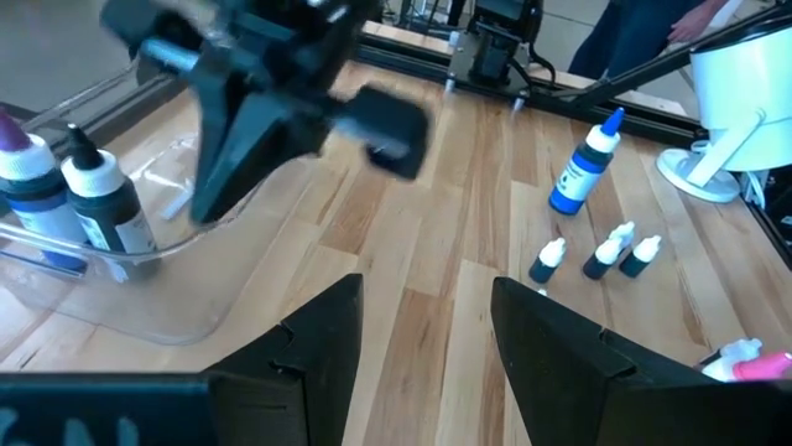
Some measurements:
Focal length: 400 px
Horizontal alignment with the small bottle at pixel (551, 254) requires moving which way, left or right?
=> right
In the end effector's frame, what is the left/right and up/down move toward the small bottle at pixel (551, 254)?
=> 12.0 cm to the right; 8.4 cm down
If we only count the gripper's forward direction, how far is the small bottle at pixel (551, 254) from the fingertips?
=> 21.8 cm
